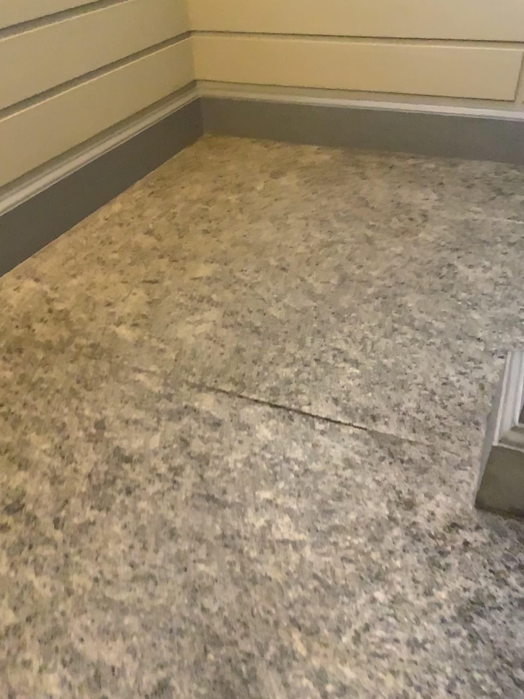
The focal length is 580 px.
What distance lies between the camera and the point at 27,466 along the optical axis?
71.3 inches

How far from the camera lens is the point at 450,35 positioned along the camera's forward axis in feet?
10.6

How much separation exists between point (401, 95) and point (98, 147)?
6.00ft

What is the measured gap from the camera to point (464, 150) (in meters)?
3.51

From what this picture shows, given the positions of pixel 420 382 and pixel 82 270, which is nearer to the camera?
pixel 420 382

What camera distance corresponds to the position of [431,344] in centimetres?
218

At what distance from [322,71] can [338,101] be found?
0.21m

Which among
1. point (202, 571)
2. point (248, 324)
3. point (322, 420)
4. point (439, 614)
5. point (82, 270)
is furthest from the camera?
point (82, 270)

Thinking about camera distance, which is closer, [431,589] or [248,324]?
[431,589]

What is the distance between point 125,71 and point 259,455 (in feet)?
8.38

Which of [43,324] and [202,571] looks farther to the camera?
[43,324]

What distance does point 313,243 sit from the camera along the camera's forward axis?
112 inches

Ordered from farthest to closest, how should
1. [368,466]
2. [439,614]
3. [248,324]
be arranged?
[248,324]
[368,466]
[439,614]

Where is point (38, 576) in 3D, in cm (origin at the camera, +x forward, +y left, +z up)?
(151, 58, -61)

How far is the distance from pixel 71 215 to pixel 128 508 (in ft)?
6.29

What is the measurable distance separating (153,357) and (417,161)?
2.30m

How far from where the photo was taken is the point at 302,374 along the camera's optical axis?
2.08m

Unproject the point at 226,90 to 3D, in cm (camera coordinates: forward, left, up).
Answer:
(393, 23, 171)

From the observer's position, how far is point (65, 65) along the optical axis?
2873 millimetres

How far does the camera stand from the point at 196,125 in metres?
4.05

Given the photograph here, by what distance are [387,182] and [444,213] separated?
48 centimetres

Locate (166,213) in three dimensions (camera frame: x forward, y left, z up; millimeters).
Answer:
(3201, 521, 712)

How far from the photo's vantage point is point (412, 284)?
99.0 inches
